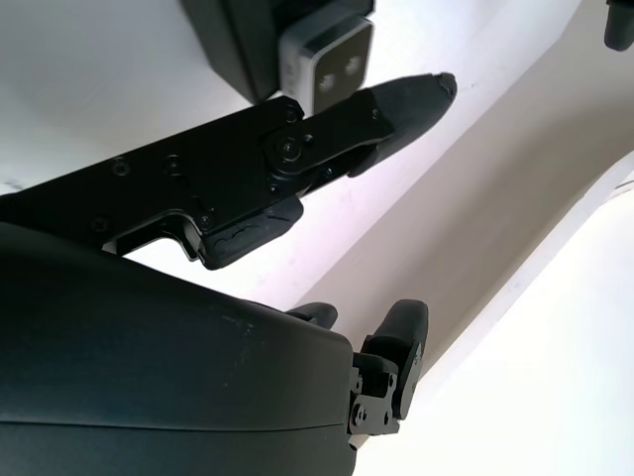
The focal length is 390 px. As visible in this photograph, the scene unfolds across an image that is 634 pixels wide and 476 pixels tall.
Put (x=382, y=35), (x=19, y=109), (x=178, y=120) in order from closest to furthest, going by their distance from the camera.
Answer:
1. (x=19, y=109)
2. (x=178, y=120)
3. (x=382, y=35)

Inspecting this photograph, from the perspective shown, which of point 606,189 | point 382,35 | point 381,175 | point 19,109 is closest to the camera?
point 19,109

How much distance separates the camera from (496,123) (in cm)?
114.7

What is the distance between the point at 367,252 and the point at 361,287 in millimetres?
99

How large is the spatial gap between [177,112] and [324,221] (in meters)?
0.34

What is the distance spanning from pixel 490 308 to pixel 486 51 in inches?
22.67

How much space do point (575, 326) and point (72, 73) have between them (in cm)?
106.4

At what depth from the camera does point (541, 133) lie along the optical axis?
1.16 m

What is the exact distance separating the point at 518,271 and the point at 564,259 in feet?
0.44

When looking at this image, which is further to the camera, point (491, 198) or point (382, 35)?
point (491, 198)

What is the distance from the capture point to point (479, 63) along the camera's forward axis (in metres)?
0.57

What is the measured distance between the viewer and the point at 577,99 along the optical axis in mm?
1148

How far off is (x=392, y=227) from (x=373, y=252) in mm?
87

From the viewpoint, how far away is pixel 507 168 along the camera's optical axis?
1.17 m

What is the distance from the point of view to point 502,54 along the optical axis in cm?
62.7

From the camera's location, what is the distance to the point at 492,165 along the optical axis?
1.16 meters

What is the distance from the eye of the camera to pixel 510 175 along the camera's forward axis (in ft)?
3.83

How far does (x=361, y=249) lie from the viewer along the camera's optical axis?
1050 mm

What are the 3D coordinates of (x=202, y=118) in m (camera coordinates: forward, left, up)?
(0.220, 0.070, 0.068)

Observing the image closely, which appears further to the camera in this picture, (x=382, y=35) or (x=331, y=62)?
(x=382, y=35)

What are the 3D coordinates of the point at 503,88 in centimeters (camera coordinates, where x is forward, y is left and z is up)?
(82.8, -38.2, 32.1)

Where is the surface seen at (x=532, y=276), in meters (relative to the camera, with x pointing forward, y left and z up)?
(0.889, -0.475, -0.086)

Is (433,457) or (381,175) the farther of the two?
(433,457)
